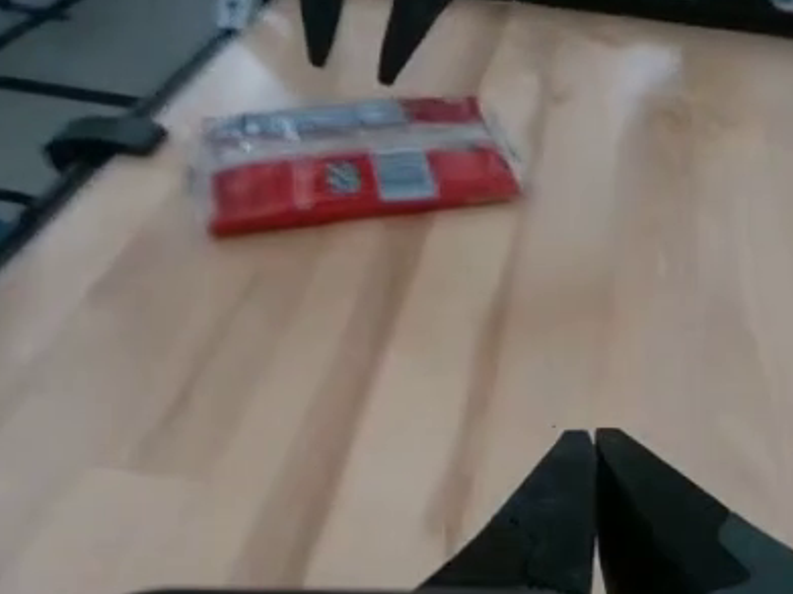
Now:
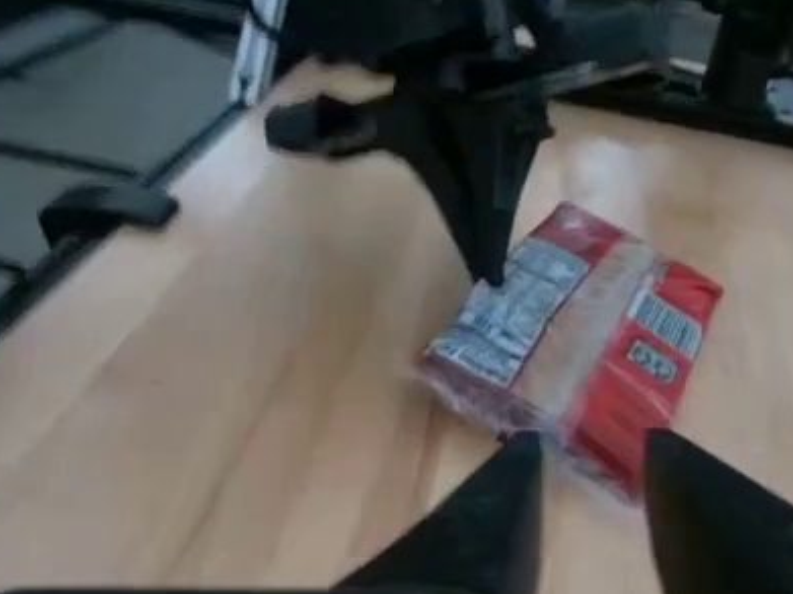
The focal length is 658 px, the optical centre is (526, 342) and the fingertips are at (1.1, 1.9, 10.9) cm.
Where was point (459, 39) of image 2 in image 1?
out of view
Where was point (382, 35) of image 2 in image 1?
out of view
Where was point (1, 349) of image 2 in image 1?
[13, 268]
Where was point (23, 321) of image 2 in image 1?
[32, 243]
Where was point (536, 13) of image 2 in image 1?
out of view
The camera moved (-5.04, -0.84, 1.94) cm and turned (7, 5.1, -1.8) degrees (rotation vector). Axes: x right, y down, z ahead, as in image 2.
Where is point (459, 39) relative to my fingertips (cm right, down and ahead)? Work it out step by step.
In image 1: out of view, so can't triangulate
Estimated depth: about 25.0 cm
Right of the camera = (x - centre x) * depth / focal length = (459 - 526) * 25.0 / 658 = -2.5 cm
Down from the camera = (y - centre y) * depth / focal length = (39 - 342) * 25.0 / 658 = -11.5 cm
From the fingertips = (right, down, depth) - fingertips = (-2.5, -11.5, 25.0) - (1.1, 1.9, 10.9) = (-3.6, -13.4, 14.1) cm
Between the fingers? no
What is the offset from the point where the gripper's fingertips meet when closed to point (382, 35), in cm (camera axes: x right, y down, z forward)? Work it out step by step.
In image 1: out of view, so can't triangulate
Estimated depth: about 25.5 cm
Right of the camera = (x - centre x) * depth / focal length = (382 - 526) * 25.5 / 658 = -5.6 cm
Down from the camera = (y - centre y) * depth / focal length = (35 - 342) * 25.5 / 658 = -11.9 cm
From the fingertips = (right, down, depth) - fingertips = (-5.6, -11.9, 25.5) - (1.1, 1.9, 10.9) = (-6.7, -13.8, 14.6) cm
Between the fingers? no
